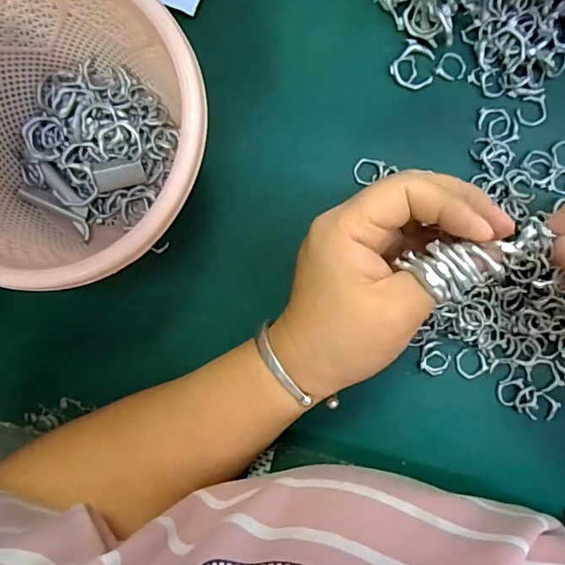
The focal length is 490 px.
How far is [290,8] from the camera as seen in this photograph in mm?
301

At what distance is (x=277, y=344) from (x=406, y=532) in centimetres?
9.3

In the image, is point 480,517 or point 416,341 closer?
point 480,517

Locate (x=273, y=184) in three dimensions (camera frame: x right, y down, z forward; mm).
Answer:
(-5, -60, 302)

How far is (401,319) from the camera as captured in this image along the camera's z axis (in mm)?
207

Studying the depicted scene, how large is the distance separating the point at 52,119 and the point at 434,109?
225 millimetres

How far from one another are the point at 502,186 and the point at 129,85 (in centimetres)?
22.8

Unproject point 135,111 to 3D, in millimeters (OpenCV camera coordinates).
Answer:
(-87, -102, 292)

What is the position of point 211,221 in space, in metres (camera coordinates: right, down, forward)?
(-0.043, -0.038, 0.304)

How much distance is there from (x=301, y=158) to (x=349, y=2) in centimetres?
9.8

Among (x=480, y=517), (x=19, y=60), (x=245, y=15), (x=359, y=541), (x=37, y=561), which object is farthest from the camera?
(x=245, y=15)

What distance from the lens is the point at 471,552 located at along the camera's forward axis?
18.9 centimetres

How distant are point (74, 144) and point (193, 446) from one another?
18.8 cm

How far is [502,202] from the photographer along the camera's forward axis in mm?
282

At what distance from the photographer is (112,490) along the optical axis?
241 millimetres

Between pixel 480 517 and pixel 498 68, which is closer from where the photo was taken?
pixel 480 517

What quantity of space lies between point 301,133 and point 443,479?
227mm

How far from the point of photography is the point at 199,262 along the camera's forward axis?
304 millimetres

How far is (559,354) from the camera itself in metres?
0.28

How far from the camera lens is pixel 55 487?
9.45 inches

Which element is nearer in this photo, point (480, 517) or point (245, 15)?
point (480, 517)

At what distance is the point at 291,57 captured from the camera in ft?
0.99

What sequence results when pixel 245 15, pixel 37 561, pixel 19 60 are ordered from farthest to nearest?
1. pixel 245 15
2. pixel 19 60
3. pixel 37 561
